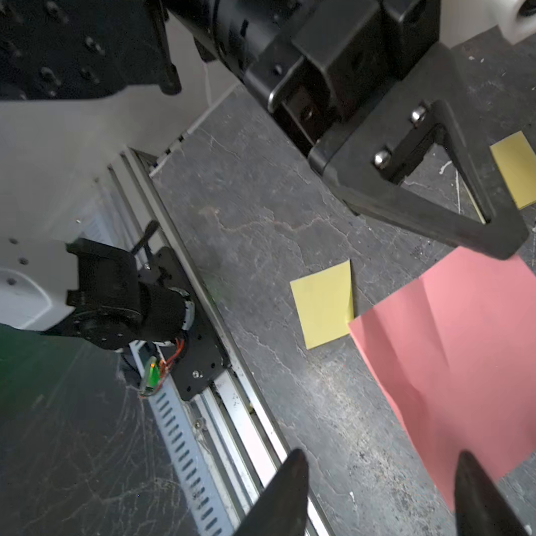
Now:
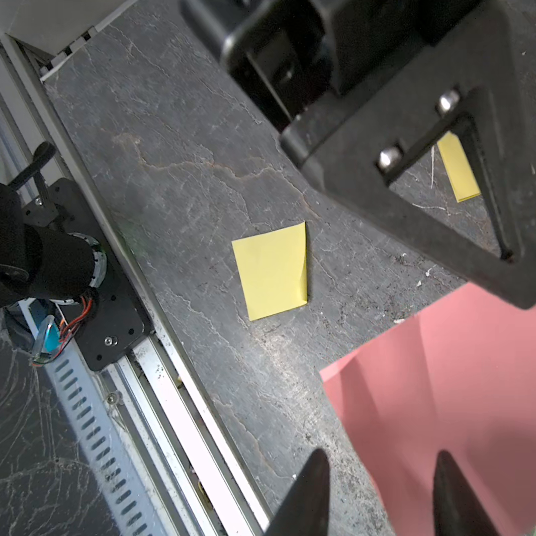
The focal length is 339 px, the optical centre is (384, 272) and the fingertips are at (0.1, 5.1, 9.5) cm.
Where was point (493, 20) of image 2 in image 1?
[440, 57]
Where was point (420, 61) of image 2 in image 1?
[394, 91]
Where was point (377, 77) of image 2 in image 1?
[367, 106]
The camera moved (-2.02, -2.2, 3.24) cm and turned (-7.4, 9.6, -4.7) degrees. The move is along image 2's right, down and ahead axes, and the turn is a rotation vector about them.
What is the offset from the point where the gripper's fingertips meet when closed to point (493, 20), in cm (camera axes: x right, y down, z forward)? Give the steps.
In image 1: (440, 57)
Lens distortion: small
Without the rotation = (440, 57) rotated by (7.4, -9.6, 4.7) degrees = (406, -2)
Parallax in x = 406 - 493 = -87 px
Pixels from centre = 406 - 384 = 22 px
Depth = (focal length · move right - pixels from centre · move ahead) / parallax = (339 · (-2.02) - 22 · 3.24) / (-87) = (-684.78 - 71.28) / (-87) = -756.06 / (-87) = 8.7 cm
Right of the camera ≈ 2.8 cm
Down from the camera ≈ -6.0 cm
Offset = (right, down, depth) - fingertips = (2.8, -6.0, 8.7) - (0.1, 5.1, 9.5) = (2.7, -11.1, -0.8) cm
If I closed now, would that point be between the fingertips? no
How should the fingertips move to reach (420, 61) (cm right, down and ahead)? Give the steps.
In image 1: (394, 91)
Lens distortion: small
Without the rotation = (394, 91) rotated by (7.4, -9.6, 4.7) degrees = (353, 28)
Parallax in x = 353 - 420 = -67 px
Pixels from centre = 353 - 384 = -31 px
Depth = (focal length · move right - pixels from centre · move ahead) / parallax = (339 · (-2.02) - (-31) · 3.24) / (-67) = (-684.78 - (-100.44)) / (-67) = -584.34 / (-67) = 8.7 cm
Right of the camera ≈ 0.9 cm
Down from the camera ≈ -5.1 cm
Offset = (right, down, depth) - fingertips = (0.9, -5.1, 8.7) - (0.1, 5.1, 9.5) = (0.8, -10.2, -0.8) cm
If I closed now, would that point be between the fingertips? no
